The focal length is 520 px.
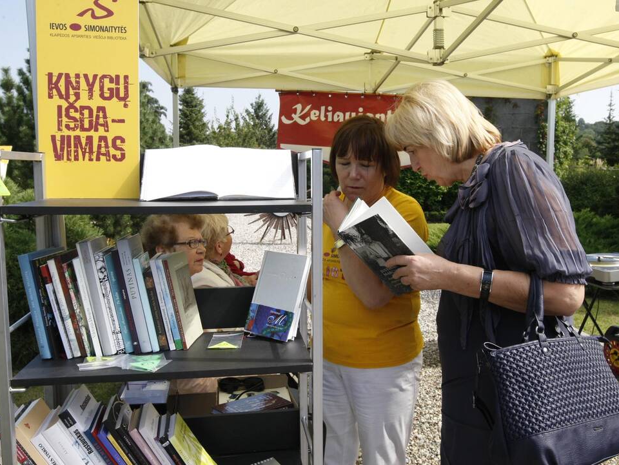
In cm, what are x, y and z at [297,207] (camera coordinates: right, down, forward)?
(-3, -6, 132)

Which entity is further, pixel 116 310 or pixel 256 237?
pixel 256 237

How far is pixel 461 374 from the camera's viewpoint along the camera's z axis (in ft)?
4.61

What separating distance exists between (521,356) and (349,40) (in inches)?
123

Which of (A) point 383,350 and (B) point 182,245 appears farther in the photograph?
(B) point 182,245

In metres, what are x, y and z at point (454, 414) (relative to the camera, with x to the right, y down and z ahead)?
(0.40, 0.50, 1.42)

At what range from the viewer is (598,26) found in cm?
405

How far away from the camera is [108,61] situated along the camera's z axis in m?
1.54

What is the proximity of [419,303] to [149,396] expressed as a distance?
38.7 inches

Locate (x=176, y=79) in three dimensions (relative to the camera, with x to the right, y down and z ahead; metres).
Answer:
(-1.14, -1.32, 4.53)

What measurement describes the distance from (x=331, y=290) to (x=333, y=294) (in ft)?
0.05

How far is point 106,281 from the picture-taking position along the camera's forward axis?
1408 mm

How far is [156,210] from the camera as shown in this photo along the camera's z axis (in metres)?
1.25

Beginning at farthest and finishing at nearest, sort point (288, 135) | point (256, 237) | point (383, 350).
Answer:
1. point (256, 237)
2. point (288, 135)
3. point (383, 350)

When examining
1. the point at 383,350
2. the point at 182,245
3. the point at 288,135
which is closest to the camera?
the point at 383,350

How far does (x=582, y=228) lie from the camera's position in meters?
7.30

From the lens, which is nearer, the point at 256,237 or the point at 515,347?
the point at 515,347

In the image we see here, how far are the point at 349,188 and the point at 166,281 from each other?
733 millimetres

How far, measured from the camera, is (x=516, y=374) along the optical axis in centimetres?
116

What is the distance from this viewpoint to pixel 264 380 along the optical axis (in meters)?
2.26

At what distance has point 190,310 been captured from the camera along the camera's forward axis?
157 cm

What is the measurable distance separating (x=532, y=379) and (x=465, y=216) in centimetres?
43

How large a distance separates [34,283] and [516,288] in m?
1.20
